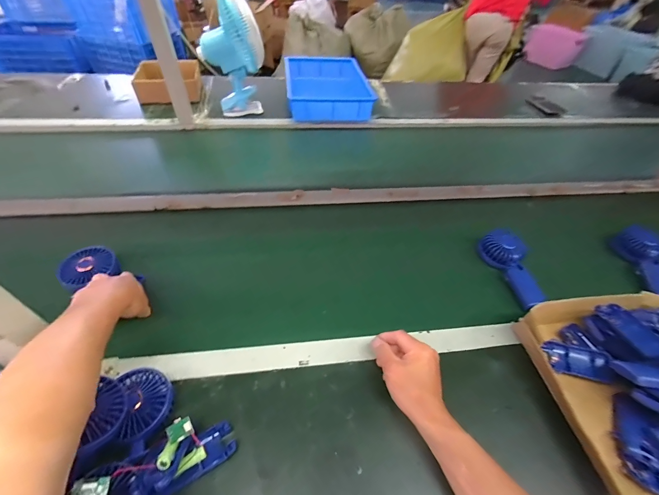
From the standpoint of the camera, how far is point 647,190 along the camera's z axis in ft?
3.050

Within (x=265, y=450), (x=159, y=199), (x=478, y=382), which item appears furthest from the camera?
(x=159, y=199)

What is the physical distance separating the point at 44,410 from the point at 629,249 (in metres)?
0.989

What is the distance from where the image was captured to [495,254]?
0.648 m

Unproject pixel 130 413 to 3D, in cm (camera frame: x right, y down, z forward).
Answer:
(-24.5, 20.4, 38.0)

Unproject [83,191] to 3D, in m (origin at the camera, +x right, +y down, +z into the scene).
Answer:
(-0.705, -0.161, 0.883)

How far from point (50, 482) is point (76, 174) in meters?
0.923

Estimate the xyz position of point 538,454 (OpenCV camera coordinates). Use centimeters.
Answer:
(27.8, 27.4, 41.0)

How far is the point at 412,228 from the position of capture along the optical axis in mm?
721

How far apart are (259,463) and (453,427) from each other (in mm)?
243

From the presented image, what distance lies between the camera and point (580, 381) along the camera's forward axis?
462 mm

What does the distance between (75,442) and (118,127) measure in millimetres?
949

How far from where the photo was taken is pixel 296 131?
109.2 centimetres

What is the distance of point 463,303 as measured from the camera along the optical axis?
2.067ft

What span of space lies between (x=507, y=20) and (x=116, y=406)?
2714 mm

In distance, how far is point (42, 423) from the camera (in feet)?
0.713

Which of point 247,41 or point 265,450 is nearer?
point 265,450

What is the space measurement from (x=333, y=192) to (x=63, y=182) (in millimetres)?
749

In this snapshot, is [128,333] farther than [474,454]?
Yes

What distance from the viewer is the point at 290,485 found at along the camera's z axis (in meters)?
0.374

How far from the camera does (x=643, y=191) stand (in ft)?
3.044

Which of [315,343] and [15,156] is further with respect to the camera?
[15,156]

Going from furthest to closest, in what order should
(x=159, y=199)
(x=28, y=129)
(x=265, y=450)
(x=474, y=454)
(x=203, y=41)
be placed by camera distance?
(x=203, y=41) > (x=28, y=129) > (x=159, y=199) > (x=265, y=450) > (x=474, y=454)
